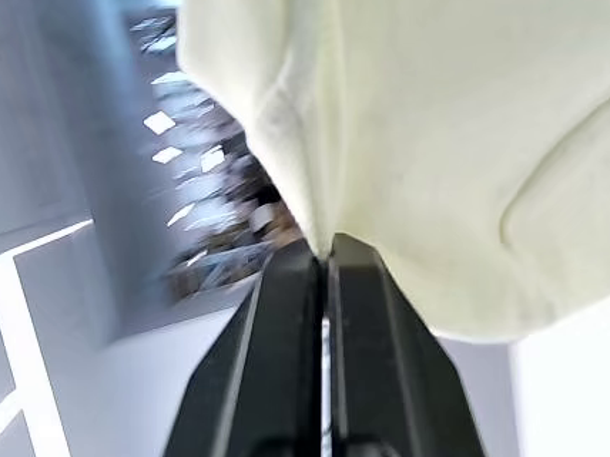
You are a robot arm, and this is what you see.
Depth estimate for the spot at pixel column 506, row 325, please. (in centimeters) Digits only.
12.6
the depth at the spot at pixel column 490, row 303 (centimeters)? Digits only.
12.6
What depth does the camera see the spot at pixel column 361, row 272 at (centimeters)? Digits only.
7.3
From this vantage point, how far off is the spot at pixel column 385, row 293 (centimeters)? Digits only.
6.9
